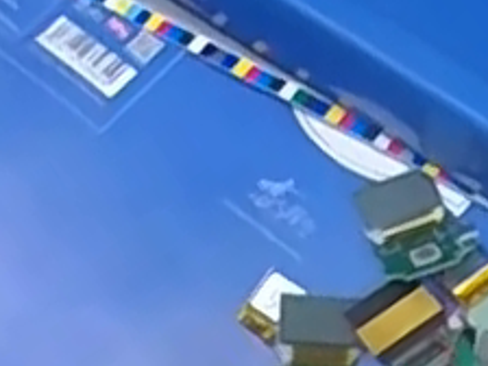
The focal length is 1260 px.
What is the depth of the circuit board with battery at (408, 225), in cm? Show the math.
Edge pixels: (393, 176), (440, 276)
Actual size ≈ 2.9 cm
Apparent size = √((440 - 393)² + (276 - 176)²) = 110 px
Distance = focal length · actual size / apparent size = 1260 · 2.9 / 110 = 33.2 cm
